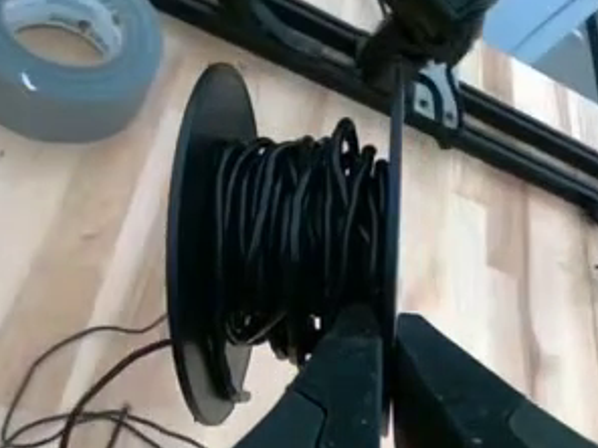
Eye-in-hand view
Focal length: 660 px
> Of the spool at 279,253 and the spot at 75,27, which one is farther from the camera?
The spot at 75,27 is deeper.
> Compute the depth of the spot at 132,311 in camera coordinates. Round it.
Close to 0.42 m.
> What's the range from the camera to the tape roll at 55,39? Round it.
Estimated at 0.49 m.
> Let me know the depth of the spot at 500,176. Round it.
0.65 m from the camera.
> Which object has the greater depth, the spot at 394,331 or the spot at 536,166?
That's the spot at 536,166.
